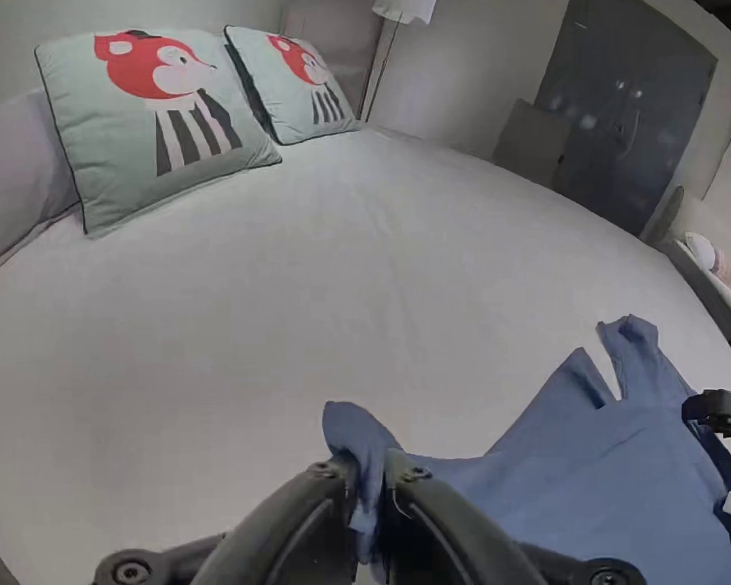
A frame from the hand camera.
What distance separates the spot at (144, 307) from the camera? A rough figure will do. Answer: approximately 269 millimeters
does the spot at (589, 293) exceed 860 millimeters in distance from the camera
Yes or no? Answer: no
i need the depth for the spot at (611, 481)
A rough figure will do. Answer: approximately 201 millimeters
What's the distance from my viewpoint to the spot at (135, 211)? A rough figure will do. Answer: approximately 382 millimeters
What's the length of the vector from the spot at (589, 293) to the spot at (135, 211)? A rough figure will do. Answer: approximately 744 millimeters
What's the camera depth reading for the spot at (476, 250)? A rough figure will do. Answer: approximately 483 millimeters
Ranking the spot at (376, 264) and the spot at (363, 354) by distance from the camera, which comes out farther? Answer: the spot at (376, 264)
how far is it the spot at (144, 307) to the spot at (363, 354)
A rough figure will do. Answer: approximately 223 millimeters
